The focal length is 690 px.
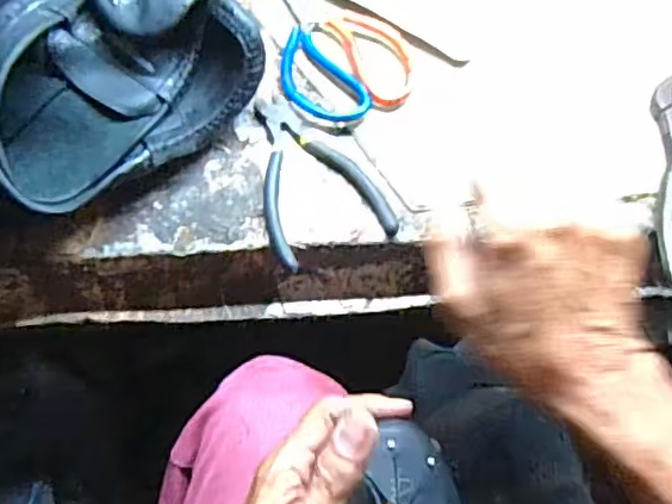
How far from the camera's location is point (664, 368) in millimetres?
361

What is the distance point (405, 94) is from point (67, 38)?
0.840 feet

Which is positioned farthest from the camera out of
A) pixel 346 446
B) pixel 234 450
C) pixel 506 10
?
pixel 506 10

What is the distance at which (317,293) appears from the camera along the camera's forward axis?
52.9 cm

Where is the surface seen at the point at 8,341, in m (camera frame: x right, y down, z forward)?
(-0.445, 0.118, 0.937)

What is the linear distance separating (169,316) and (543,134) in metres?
0.33

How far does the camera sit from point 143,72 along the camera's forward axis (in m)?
0.48

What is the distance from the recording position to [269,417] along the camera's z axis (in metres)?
0.47

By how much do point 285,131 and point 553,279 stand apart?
0.25m

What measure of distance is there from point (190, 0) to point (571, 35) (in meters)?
0.32

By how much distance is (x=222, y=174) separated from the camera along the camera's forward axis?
512 millimetres

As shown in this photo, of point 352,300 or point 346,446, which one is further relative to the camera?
point 352,300

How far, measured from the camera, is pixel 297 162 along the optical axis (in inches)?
20.33

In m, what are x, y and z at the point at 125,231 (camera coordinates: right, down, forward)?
(-0.151, -0.016, 0.491)

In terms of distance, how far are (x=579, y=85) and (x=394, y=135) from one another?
0.529 ft

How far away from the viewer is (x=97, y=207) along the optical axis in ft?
1.65

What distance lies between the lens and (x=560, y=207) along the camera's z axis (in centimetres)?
52.4

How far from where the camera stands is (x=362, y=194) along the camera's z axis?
19.82 inches

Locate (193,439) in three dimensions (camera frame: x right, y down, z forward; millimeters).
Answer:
(-103, 133, 506)

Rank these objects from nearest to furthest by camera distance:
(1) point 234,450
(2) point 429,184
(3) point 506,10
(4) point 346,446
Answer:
(4) point 346,446, (1) point 234,450, (2) point 429,184, (3) point 506,10

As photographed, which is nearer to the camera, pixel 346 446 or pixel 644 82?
pixel 346 446

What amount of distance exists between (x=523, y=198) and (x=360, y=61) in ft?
0.55
